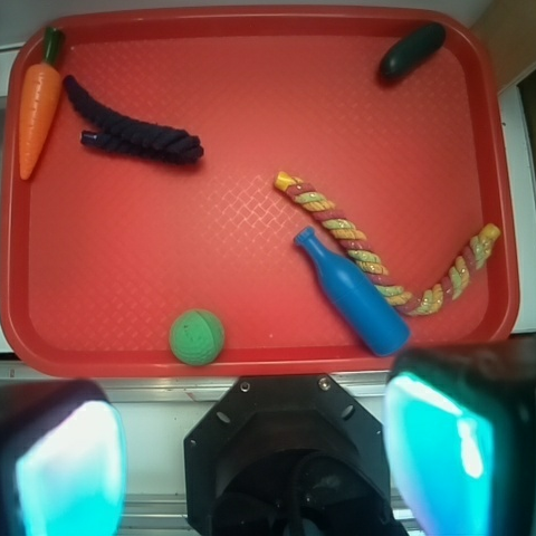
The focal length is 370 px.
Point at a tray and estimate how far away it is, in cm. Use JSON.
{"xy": [250, 325], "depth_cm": 29.4}
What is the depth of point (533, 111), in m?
0.309
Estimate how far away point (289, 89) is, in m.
0.309
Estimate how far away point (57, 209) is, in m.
0.298
